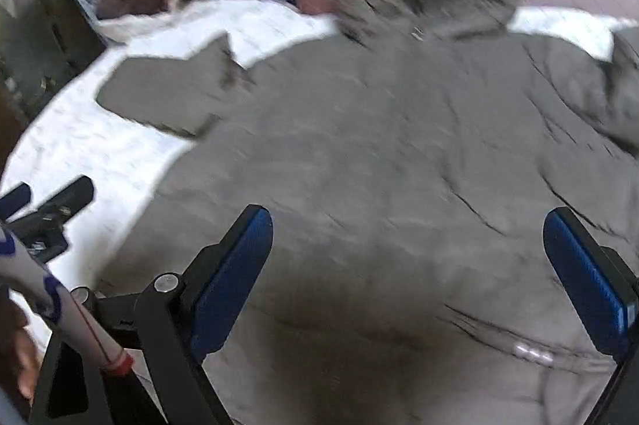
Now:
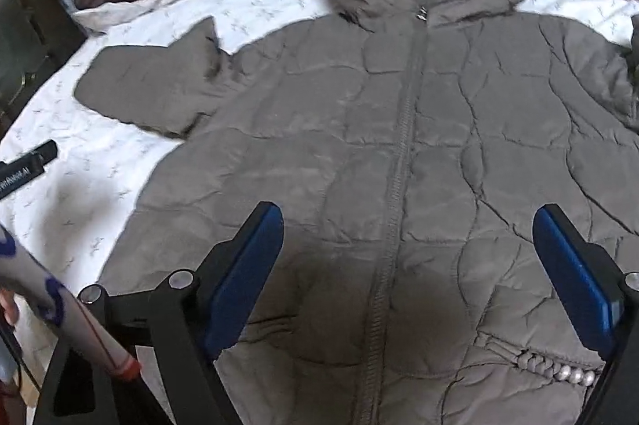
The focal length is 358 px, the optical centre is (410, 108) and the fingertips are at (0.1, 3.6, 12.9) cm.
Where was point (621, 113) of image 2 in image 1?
[594, 120]
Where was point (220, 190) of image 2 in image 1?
[228, 181]
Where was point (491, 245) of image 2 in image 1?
[462, 233]
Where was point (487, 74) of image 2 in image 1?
[472, 86]
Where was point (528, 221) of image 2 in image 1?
[497, 213]
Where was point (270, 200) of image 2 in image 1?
[260, 202]
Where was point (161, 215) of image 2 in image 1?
[175, 202]
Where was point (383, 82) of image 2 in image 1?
[377, 93]
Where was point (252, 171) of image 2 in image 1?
[257, 165]
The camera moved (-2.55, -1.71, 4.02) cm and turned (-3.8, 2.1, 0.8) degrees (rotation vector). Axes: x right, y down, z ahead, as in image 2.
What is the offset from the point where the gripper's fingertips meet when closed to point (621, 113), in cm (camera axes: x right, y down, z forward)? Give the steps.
Same point in image 1: (594, 120)
Lens distortion: too large to triangulate
Depth ≈ 30.2 cm
Right of the camera ≈ 20.4 cm
Down from the camera ≈ 0.5 cm
From the fingertips = (right, down, depth) - fingertips = (20.4, 0.5, 30.2) - (0.1, 3.6, 12.9) = (20.3, -3.1, 17.3) cm
Would closing now pinch that exact spot? no
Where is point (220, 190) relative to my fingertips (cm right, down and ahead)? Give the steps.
Same point in image 1: (228, 181)
Lens distortion: significant, but it mostly cancels in the depth
Without the rotation = (228, 181) rotated by (3.8, -2.1, -0.8) degrees = (214, 160)
Shift in y = 160 - 190 = -30 px
Pixels from centre = 160 - 108 = 52 px
Depth = (focal length * move down - pixels from centre * move ahead) / shift = (358 * (-1.71) - 52 * 4.02) / (-30) = (-612.18 - 209.04) / (-30) = -821.22 / (-30) = 27.4 cm
Right of the camera ≈ -16.5 cm
Down from the camera ≈ 7.1 cm
From the fingertips = (right, down, depth) - fingertips = (-16.5, 7.1, 27.4) - (0.1, 3.6, 12.9) = (-16.6, 3.5, 14.5) cm
Would closing now pinch that exact spot? no
